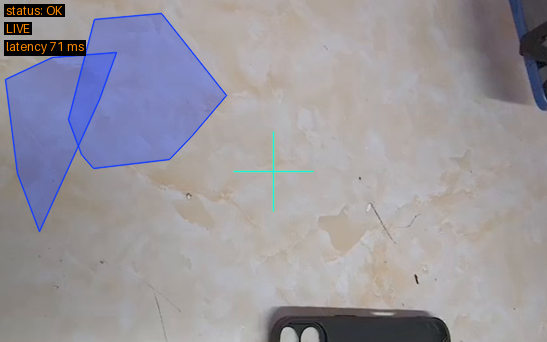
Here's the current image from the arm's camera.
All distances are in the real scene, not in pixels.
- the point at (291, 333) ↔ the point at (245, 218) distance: 8 cm
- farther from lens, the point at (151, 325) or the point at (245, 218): the point at (245, 218)
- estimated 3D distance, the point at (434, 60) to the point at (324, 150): 16 cm
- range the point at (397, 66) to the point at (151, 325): 29 cm
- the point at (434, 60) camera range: 43 cm
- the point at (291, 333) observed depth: 29 cm
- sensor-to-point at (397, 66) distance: 41 cm
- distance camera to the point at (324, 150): 34 cm
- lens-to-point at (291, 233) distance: 31 cm
